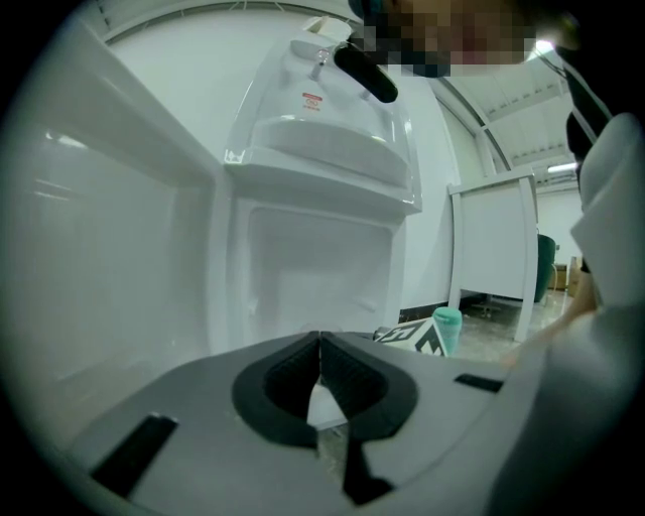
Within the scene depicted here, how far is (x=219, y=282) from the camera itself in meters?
0.140

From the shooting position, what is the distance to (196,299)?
11.5 cm

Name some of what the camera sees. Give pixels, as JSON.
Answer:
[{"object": "white cabinet", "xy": [493, 252]}]

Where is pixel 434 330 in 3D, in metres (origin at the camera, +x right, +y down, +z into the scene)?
(0.122, 0.080, 0.136)

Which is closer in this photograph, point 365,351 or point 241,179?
point 365,351

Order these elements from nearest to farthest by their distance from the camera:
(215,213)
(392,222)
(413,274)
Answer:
(215,213) → (392,222) → (413,274)

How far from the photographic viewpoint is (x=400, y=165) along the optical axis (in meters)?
0.174

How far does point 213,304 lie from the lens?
0.424ft

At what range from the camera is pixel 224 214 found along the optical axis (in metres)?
0.141

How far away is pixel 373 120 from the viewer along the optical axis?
218mm

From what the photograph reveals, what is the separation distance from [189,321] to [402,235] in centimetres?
32.8

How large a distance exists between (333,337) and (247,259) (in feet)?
0.462

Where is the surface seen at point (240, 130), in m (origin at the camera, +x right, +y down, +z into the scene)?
(-0.092, -0.141, 0.126)

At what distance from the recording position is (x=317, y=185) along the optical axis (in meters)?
0.175

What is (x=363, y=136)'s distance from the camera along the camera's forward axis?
13.9 cm

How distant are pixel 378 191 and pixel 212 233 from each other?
19.7 cm

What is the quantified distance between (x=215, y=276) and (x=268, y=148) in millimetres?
143

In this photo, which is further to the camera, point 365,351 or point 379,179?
point 379,179
